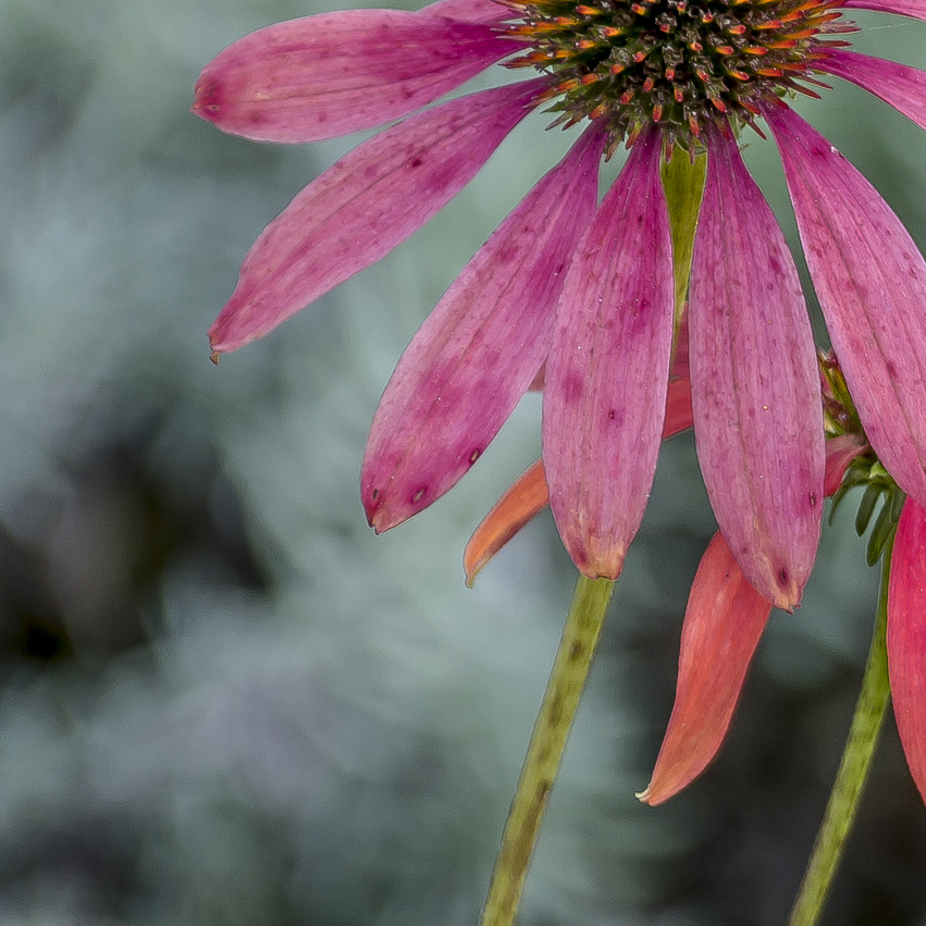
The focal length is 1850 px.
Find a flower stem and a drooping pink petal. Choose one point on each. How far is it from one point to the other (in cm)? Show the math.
Flower stem: at (547, 749), depth ≈ 16.5 cm
Drooping pink petal: at (754, 383), depth ≈ 16.1 cm
Gap in the image plane ≈ 3.7 cm
Depth gap = 16.5 − 16.1 = 0.4 cm
Total distance = √(gap in the image plane² + depth gap²) = √(3.7² + 0.4²) = 3.7 cm
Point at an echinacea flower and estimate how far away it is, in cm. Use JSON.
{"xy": [669, 79], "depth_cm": 18.8}
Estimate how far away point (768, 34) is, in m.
0.20
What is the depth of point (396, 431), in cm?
16.3
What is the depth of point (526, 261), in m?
0.17
